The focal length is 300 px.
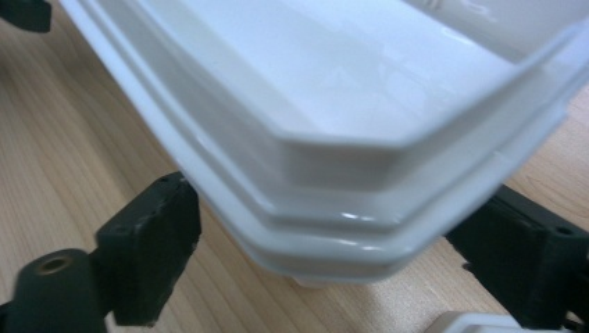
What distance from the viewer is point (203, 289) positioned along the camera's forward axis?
160 mm

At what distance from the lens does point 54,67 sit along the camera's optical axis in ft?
0.812

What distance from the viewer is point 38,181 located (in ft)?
0.643

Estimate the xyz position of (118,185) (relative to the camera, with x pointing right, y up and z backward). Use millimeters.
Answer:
(-112, -12, -192)

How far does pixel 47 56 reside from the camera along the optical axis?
255 millimetres

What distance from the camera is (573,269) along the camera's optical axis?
63mm

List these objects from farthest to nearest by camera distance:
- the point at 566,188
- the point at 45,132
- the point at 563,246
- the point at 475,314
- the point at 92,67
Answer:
the point at 92,67 > the point at 45,132 > the point at 566,188 > the point at 475,314 > the point at 563,246

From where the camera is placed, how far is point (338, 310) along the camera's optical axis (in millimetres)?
152

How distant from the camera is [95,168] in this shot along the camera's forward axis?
0.198m

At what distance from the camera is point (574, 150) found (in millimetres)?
189

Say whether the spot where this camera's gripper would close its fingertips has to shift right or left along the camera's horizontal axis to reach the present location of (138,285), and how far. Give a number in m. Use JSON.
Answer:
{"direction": "left", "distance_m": 0.042}

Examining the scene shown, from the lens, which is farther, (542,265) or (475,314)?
(475,314)

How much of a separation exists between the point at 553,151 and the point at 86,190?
297 mm

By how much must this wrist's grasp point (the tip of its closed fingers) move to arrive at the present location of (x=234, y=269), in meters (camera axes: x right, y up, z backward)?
(-0.041, -0.050, -0.051)

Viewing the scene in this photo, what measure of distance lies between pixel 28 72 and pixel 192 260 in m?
0.221

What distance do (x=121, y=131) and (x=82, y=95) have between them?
0.177 ft

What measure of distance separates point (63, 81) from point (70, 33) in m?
0.059

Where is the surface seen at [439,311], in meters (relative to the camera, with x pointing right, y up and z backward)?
(0.073, -0.073, -0.150)

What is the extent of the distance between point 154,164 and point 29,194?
8.0 cm

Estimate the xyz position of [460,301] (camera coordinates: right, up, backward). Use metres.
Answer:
(0.084, -0.069, -0.151)

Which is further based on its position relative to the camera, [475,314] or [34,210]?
[34,210]

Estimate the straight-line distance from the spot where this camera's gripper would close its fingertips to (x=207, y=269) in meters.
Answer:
0.091

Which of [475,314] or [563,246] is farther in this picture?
[475,314]

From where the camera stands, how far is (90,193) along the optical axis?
19.0 cm

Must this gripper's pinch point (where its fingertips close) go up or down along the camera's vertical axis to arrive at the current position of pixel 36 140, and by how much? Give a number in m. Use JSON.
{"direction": "up", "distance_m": 0.025}

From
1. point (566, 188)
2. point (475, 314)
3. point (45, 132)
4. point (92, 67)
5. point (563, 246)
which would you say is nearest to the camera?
point (563, 246)

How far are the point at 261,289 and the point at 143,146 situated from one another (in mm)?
125
